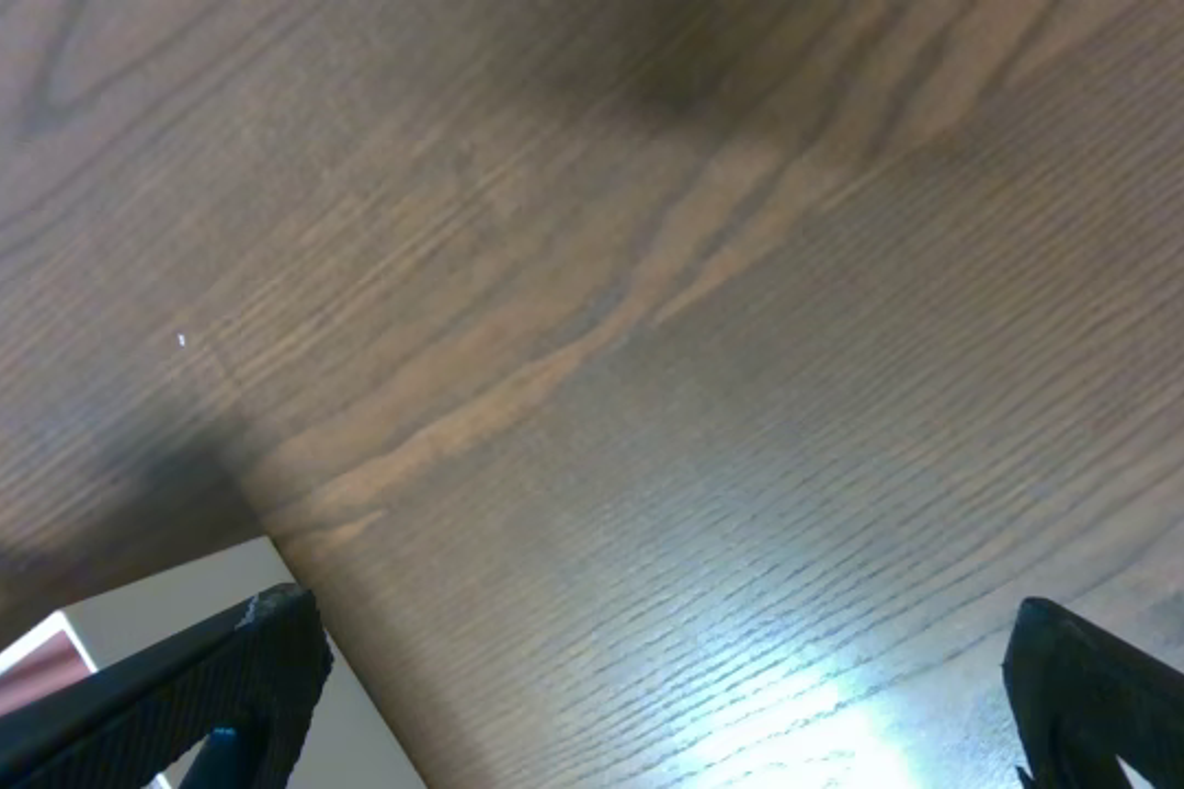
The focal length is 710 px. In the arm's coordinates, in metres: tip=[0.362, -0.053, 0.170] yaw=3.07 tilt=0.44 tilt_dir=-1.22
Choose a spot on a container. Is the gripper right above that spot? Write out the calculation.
Container: pixel (93, 636)
Where the gripper would land: (747, 470)
Offset right in the picture ≈ -0.203 m
Offset up in the picture ≈ -0.049 m
Picture right, in the arm's axes = (cos(yaw), sin(yaw)) = (cos(3.07), sin(3.07)) = (-0.997, 0.072)
Picture up, in the arm's axes = (-sin(yaw), cos(yaw)) = (-0.072, -0.997)
Move = offset right × picture right + offset up × picture up = -0.203 × (-0.997, 0.072) + (-0.049) × (-0.072, -0.997) = (0.206, 0.034) m
New position = tip + move = (0.362, -0.053) + (0.206, 0.034) = (0.568, -0.019) m
Distance to move = √(0.206² + 0.034²) = 0.209 m
Lined up (within 0.02 m)? 0.209 ≥ 0.02, so no
